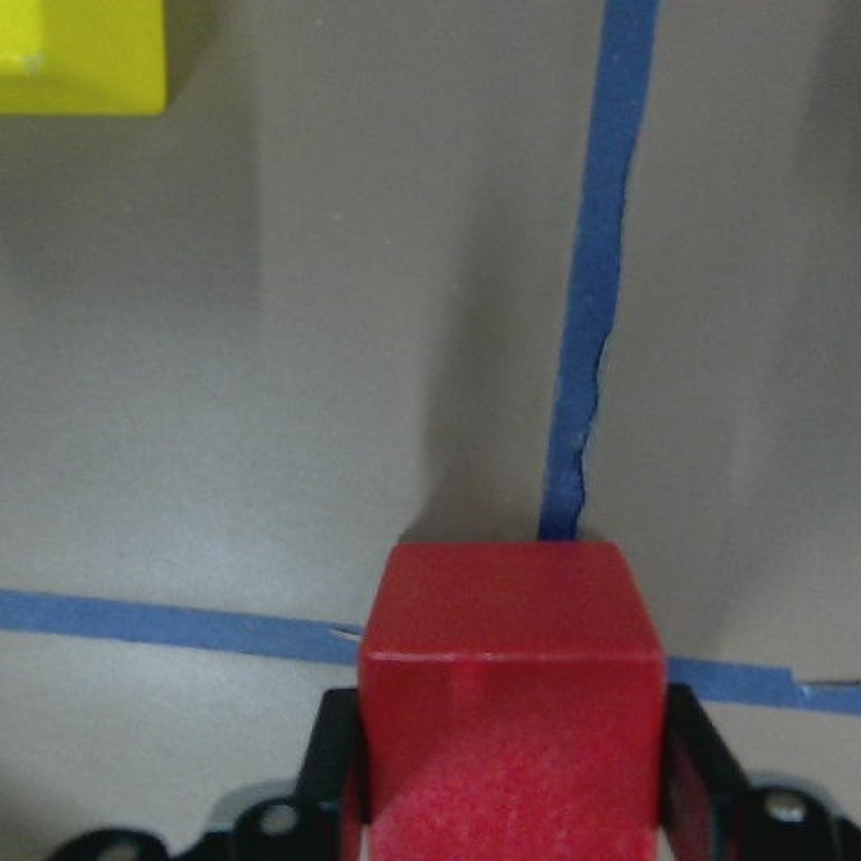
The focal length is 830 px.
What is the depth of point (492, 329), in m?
0.170
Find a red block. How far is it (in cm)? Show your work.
Position in the image: (513, 668)
Edges: (361, 701), (662, 701)
Size in the image = 662 - 361 = 301 px
Actual size ≈ 4.9 cm
Distance from the camera = focal length * actual size / size in the image = 830 * 4.9 / 301 = 13.5 cm
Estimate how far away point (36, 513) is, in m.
0.185
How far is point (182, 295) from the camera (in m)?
0.172
